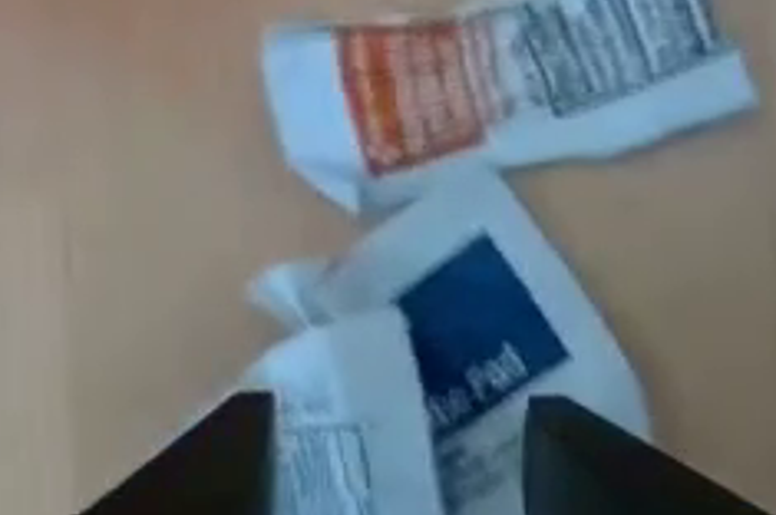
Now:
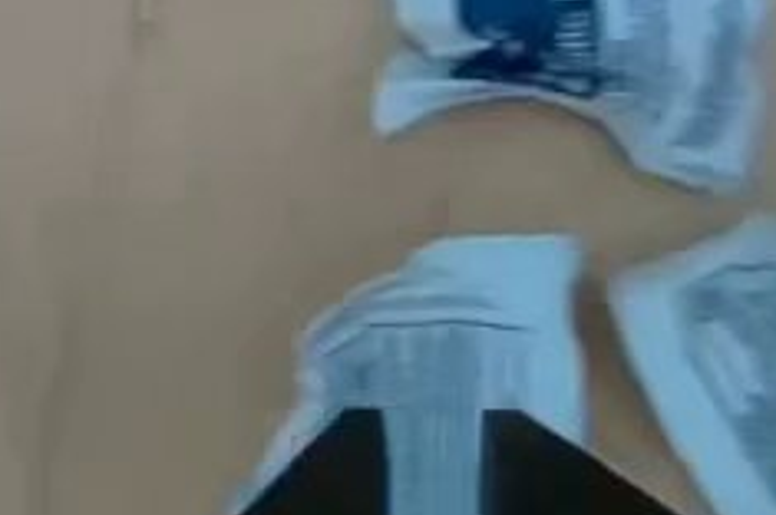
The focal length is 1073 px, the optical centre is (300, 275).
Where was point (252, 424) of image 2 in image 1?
out of view
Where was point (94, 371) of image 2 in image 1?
out of view
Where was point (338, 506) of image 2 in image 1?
on the gripper
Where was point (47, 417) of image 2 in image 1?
out of view
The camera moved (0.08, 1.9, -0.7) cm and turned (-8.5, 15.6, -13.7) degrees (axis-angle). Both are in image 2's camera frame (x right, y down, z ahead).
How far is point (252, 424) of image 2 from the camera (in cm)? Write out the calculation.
Same point in image 1: out of view, so can't triangulate
Depth ≈ 14.0 cm
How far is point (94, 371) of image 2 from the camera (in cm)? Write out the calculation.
Same point in image 1: out of view, so can't triangulate
Depth ≈ 14.1 cm
